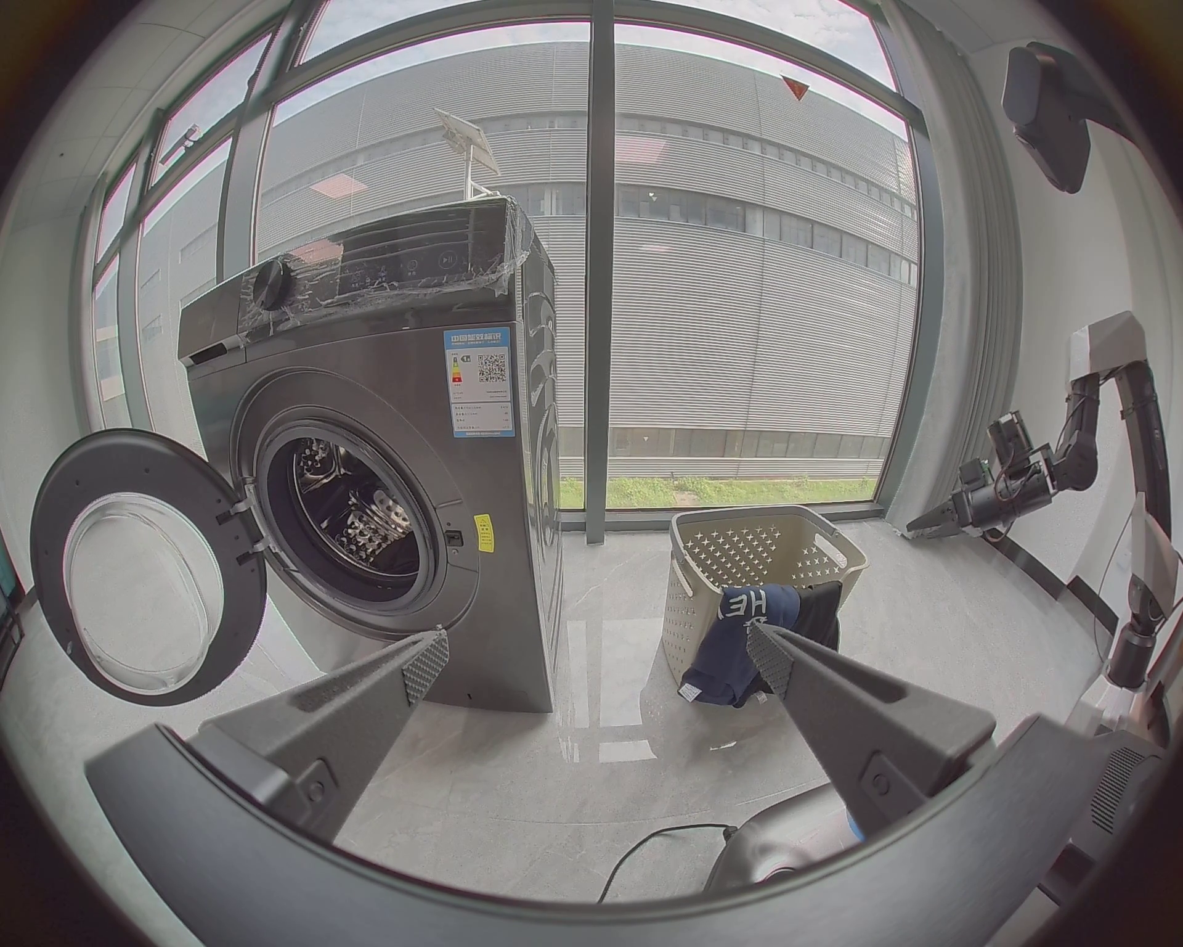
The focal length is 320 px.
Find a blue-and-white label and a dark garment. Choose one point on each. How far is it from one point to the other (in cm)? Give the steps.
Blue-and-white label: at (478, 360), depth ≈ 28.9 cm
Dark garment: at (721, 672), depth ≈ 45.4 cm
Offset in the image plane ≈ 54.4 cm
Depth offset = 45.4 − 28.9 = 16.5 cm
Straight-line distance = √(offset in the image plane² + depth offset²) = √(54.4² + 16.5²) = 56.8 cm
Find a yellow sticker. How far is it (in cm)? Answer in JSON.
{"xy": [482, 521], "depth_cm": 36.1}
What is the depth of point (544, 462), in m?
0.482
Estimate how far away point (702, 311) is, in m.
0.973
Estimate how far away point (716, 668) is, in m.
0.456
